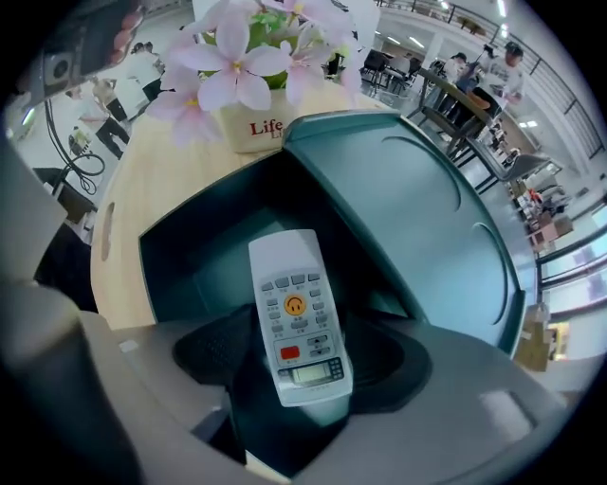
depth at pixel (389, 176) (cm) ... 11.0
